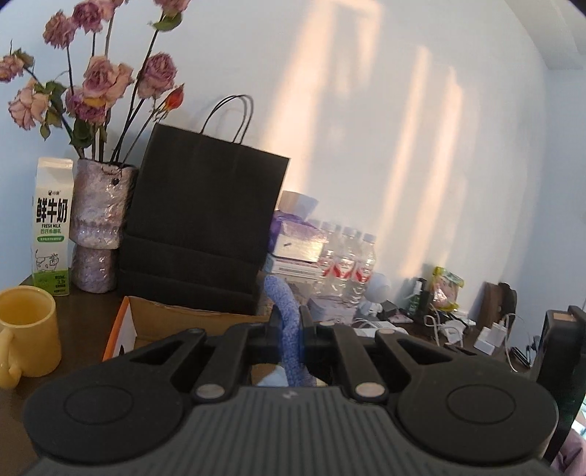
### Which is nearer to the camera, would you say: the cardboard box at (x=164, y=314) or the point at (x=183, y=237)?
the cardboard box at (x=164, y=314)

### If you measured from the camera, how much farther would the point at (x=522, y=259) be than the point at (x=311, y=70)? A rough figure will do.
61 centimeters

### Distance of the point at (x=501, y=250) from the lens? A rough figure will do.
102 centimeters

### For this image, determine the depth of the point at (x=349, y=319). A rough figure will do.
60 centimeters

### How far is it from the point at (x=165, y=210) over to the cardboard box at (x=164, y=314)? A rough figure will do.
18 centimeters

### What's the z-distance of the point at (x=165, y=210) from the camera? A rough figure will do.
43 centimeters

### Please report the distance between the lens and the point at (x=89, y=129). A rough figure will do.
33 centimeters

